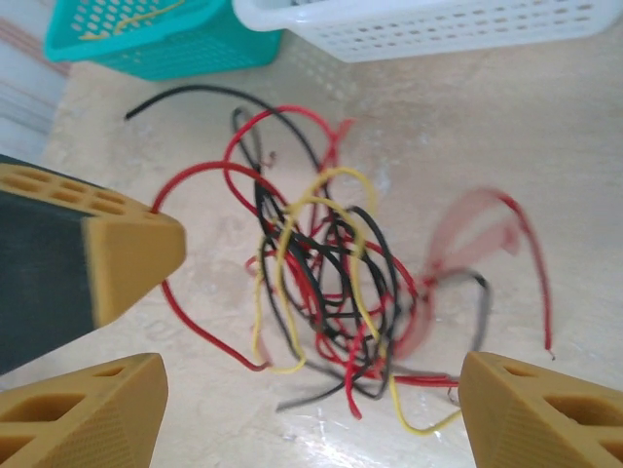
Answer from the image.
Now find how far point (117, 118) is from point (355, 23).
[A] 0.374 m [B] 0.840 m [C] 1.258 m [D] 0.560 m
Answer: [A]
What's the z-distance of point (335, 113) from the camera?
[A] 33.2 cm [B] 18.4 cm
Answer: [A]
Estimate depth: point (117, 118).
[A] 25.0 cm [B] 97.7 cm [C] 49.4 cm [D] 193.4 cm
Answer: [C]
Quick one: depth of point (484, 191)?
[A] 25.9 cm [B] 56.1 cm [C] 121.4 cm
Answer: [A]
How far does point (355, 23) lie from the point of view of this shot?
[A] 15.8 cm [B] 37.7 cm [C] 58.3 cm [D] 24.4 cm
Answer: [D]
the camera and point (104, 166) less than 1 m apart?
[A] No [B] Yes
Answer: [B]
